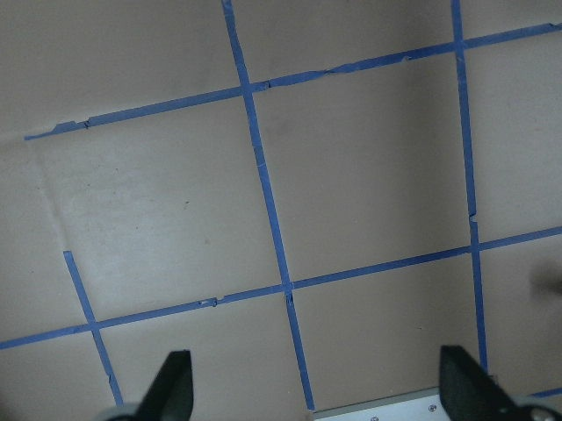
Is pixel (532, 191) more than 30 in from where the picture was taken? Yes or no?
no
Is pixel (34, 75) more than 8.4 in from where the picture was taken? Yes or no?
yes
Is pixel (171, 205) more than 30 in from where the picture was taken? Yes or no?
no
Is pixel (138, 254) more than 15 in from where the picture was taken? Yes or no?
yes
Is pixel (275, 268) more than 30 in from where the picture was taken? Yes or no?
no
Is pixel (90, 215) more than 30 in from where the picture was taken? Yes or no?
no
